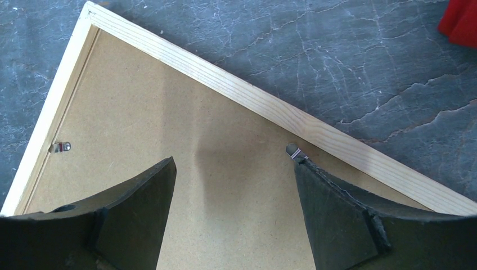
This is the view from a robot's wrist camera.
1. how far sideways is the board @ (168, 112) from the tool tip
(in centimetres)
Left by 5.0 cm
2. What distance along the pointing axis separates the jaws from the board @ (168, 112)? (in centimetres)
About 4.8 cm
